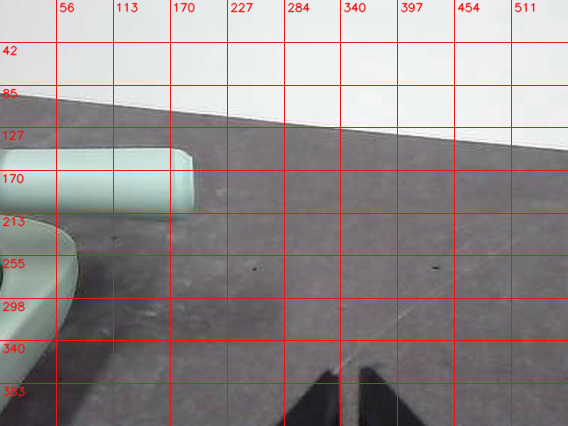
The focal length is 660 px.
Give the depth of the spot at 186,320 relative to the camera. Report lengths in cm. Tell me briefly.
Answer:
38.9 centimetres from the camera.
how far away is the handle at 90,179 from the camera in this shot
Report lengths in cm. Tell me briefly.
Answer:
28.1 centimetres.
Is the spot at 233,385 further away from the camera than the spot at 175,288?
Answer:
No.
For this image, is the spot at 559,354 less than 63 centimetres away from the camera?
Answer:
Yes.
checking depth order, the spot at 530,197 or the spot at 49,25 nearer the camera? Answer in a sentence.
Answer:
The spot at 530,197 sits closer.
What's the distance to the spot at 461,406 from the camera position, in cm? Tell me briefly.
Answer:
Around 33.2 centimetres.
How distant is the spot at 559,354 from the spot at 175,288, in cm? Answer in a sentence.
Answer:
I'd say 23.5 centimetres.
